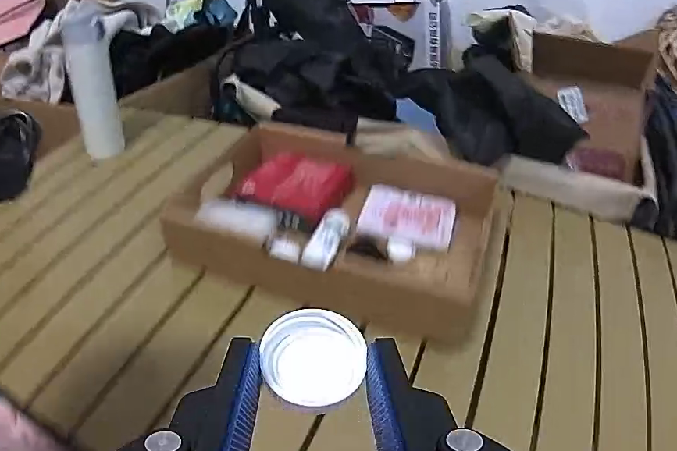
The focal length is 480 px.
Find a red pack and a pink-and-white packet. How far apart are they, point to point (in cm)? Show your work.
Red pack: pixel (294, 180), depth ≈ 56.1 cm
Pink-and-white packet: pixel (407, 218), depth ≈ 53.5 cm
Offset across the image ≈ 13.6 cm
Depth offset = 56.1 - 53.5 = 2.6 cm
Total distance = sqrt(offset across the image^2 + depth offset^2) = sqrt(13.6^2 + 2.6^2) = 13.8 cm
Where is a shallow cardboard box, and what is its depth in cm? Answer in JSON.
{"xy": [368, 280], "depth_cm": 40.3}
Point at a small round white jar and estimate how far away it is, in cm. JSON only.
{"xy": [314, 360], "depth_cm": 12.6}
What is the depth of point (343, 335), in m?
0.130
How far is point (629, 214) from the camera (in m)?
0.598
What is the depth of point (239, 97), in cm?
86.2
